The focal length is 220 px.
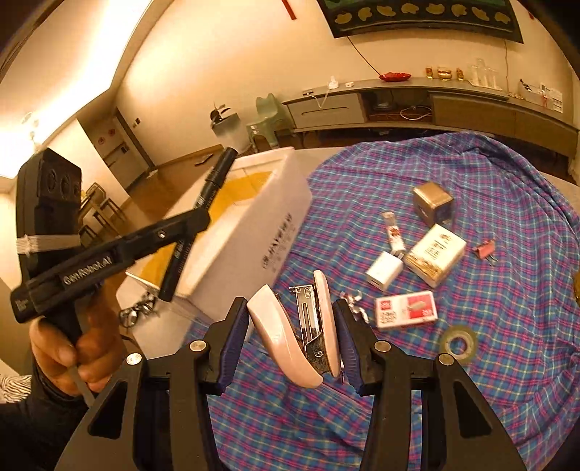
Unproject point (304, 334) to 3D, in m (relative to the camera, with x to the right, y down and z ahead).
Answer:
(0.007, 0.043, 0.103)

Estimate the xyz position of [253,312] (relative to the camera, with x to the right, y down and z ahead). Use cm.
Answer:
(-1.8, 3.3, 10.8)

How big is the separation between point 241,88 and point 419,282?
246.7 centimetres

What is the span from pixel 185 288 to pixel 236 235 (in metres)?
0.240

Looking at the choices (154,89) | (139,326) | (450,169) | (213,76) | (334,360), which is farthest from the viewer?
(154,89)

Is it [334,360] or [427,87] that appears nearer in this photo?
[334,360]

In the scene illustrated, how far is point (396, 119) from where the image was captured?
1.199m

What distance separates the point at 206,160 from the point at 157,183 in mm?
1246

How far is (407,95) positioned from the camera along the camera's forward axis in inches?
47.20

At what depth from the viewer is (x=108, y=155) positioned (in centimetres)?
376.1

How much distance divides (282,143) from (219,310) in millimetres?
2080

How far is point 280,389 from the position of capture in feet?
0.674

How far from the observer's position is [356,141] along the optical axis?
1.557m

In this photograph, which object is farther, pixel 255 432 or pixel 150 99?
pixel 150 99

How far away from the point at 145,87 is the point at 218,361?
429.7 cm

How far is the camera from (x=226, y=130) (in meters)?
2.085

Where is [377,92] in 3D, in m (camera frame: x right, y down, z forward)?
(0.683, -1.189, 1.331)

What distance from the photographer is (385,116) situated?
4.043ft

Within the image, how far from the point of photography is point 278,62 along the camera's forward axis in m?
1.492

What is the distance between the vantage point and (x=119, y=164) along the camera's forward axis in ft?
13.376

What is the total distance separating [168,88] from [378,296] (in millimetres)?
3631

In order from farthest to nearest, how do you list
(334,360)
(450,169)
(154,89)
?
(154,89), (450,169), (334,360)

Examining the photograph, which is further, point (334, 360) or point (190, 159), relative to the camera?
point (190, 159)
